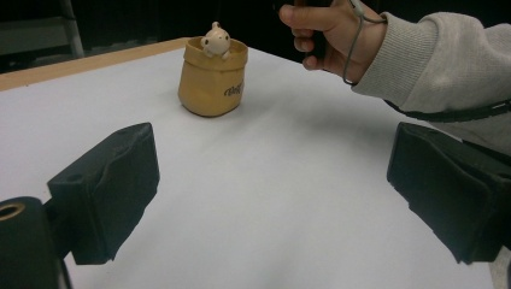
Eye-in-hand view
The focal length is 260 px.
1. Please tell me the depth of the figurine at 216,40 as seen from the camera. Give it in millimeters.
I'd estimate 266 millimeters.
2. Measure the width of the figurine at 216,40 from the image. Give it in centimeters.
2.8 centimeters
